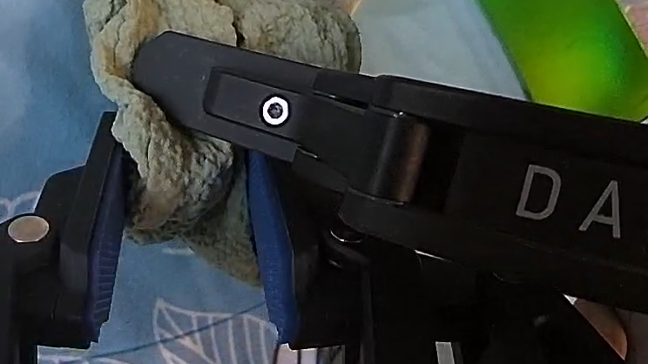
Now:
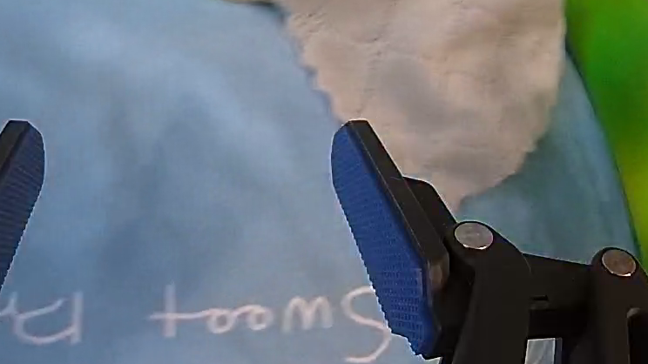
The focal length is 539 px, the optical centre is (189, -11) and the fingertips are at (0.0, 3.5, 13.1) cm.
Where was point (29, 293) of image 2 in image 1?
out of view
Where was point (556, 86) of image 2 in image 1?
out of view
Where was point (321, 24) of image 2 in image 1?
out of view
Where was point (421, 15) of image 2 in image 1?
out of view
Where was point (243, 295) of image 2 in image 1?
[23, 180]
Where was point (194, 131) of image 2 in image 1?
out of view
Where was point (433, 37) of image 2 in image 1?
out of view
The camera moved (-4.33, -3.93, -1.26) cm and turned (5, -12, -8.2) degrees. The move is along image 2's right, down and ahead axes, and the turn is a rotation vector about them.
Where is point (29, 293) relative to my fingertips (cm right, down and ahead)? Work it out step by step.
In image 1: out of view, so can't triangulate
Depth: about 13.7 cm
Right of the camera: about -4.8 cm
Down from the camera: about 9.0 cm
From the fingertips = (right, down, depth) - fingertips = (-4.8, 9.0, 13.7) - (0.0, 3.5, 13.1) = (-4.8, 5.5, 0.6) cm
Is that point where the fingertips would close? no
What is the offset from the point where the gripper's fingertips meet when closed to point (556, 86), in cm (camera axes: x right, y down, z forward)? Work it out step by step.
In image 1: out of view, so can't triangulate
Depth: about 22.7 cm
Right of the camera: about 18.9 cm
Down from the camera: about 5.0 cm
From the fingertips = (right, down, depth) - fingertips = (18.9, 5.0, 22.7) - (0.0, 3.5, 13.1) = (18.9, 1.5, 9.6) cm
Is that point where the fingertips would close? no
